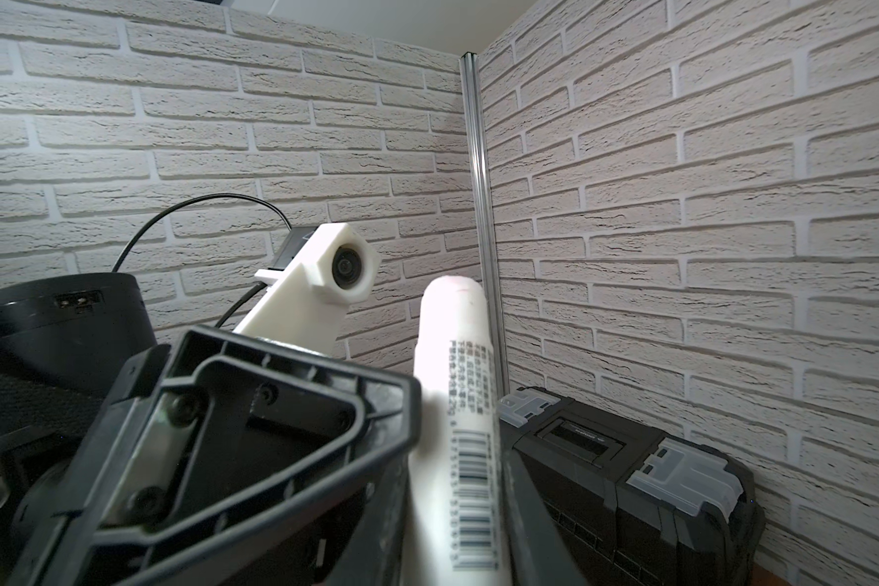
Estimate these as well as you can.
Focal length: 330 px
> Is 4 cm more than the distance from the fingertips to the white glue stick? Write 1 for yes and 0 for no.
1
